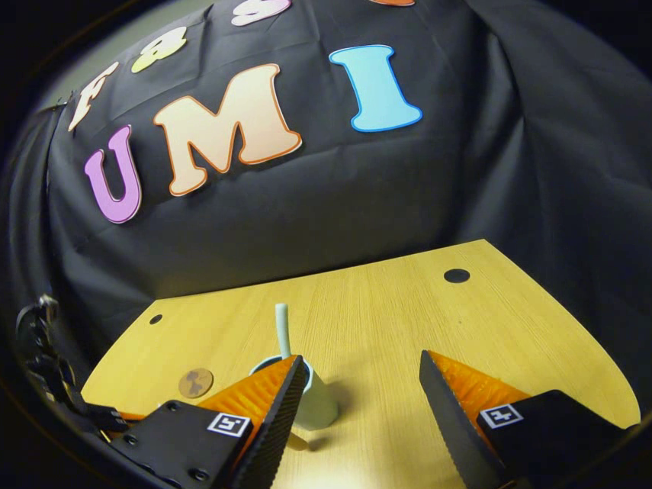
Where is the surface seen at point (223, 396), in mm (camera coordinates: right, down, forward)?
(-52, 80, 89)

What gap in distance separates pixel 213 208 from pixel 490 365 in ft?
2.21

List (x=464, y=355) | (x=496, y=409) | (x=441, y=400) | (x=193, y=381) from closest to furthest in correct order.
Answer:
(x=496, y=409) < (x=441, y=400) < (x=464, y=355) < (x=193, y=381)

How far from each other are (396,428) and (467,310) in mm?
248

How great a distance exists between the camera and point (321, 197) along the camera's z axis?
570mm

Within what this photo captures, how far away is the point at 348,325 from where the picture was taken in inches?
16.23

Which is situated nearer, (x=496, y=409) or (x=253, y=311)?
(x=496, y=409)

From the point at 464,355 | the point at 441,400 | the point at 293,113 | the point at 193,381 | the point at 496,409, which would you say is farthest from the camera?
the point at 293,113

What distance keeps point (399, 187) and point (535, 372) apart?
51.3cm

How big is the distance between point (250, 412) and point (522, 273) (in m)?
0.52

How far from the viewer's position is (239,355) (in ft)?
1.31

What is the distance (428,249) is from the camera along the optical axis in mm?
626

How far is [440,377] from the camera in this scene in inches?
3.89

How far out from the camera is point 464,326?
318 mm

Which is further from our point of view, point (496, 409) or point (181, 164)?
point (181, 164)

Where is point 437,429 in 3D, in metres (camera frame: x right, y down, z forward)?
(0.113, 0.232, 0.175)

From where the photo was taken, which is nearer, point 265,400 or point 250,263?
point 265,400

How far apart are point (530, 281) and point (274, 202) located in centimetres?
59.4

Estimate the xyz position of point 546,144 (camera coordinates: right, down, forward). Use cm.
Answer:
(59.4, -33.5, 41.8)

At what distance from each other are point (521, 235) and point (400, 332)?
55.8 cm

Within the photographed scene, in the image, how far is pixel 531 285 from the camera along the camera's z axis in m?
0.34

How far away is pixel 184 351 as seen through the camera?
0.43 m

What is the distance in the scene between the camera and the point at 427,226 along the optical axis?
1.959 feet
